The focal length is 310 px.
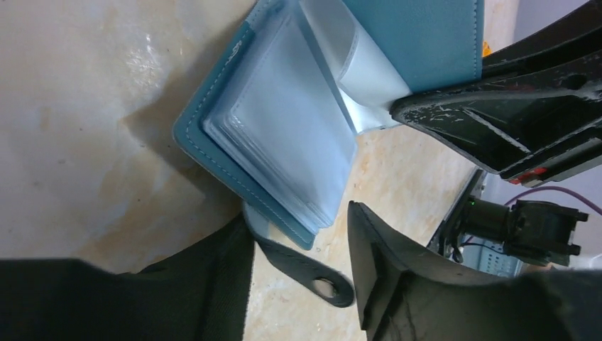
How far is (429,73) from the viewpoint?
0.149 meters

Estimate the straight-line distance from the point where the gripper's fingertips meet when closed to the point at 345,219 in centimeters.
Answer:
8.5

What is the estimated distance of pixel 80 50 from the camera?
8.7 centimetres

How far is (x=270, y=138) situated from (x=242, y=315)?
0.210 feet

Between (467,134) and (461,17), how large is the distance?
0.075 meters

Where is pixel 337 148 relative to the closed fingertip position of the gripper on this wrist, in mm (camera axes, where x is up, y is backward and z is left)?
(31, -15, -17)

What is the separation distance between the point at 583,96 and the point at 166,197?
185 millimetres

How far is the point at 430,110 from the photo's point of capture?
0.531 feet

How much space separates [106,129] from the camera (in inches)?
3.80

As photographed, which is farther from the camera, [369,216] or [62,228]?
[369,216]

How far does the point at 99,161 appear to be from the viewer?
0.097 m

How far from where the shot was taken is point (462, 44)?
131 millimetres

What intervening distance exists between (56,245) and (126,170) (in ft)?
0.098

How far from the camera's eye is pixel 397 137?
26.8cm

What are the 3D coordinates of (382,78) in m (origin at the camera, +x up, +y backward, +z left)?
(0.044, -0.147, -0.037)

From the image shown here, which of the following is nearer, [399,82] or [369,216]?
[369,216]

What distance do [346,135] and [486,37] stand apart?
0.383 m

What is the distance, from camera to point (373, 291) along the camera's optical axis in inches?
3.16

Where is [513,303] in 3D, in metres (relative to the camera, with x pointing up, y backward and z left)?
(-0.014, -0.032, -0.022)

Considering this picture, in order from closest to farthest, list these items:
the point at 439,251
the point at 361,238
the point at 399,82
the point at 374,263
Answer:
the point at 374,263 < the point at 361,238 < the point at 399,82 < the point at 439,251

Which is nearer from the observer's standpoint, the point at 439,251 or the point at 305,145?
the point at 305,145

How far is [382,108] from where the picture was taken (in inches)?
6.64

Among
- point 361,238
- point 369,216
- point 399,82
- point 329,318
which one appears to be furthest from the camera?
point 329,318

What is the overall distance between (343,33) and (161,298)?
12.2 cm

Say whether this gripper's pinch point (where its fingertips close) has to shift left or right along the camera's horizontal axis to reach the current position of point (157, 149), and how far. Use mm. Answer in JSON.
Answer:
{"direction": "left", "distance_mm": 54}

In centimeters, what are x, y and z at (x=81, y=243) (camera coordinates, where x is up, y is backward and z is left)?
(-2.4, -9.8, 7.3)

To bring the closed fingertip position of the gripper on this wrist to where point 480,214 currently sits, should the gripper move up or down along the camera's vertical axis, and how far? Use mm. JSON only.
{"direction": "down", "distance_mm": 50}
